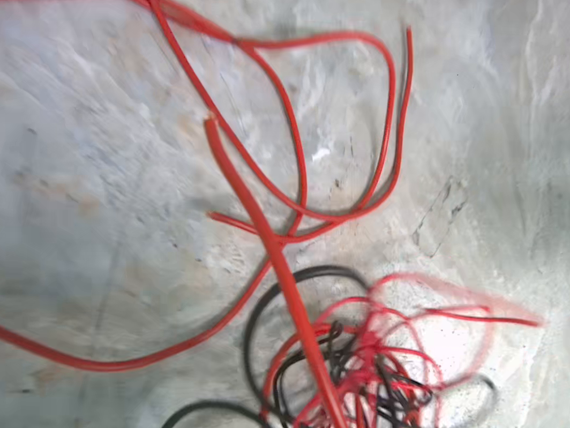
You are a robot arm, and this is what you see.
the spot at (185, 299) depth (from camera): 15.9 centimeters
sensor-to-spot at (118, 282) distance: 15.4 centimeters
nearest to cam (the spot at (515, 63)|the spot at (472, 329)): the spot at (472, 329)
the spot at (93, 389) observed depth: 14.4 centimeters
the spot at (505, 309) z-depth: 21.1 centimeters
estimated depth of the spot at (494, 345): 20.2 centimeters
